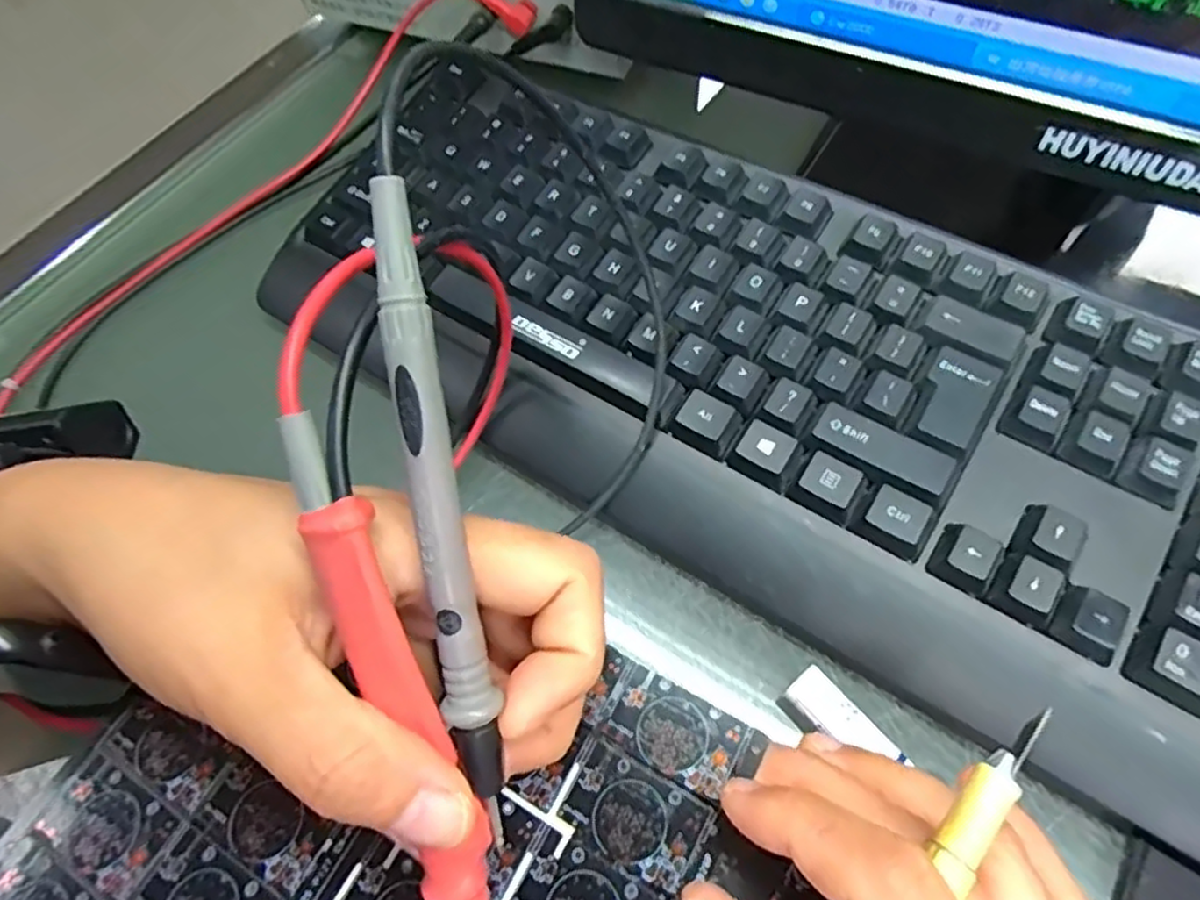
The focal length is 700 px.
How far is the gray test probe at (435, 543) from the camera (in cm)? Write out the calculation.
Endpoints: (385, 175), (497, 844)
Real size: about 14.0 cm
Apparent size = sqrt((497 - 385)^2 + (844 - 175)^2) = 678 px
Depth = focal length * real size / apparent size = 700 * 14.0 / 678 = 14.5 cm
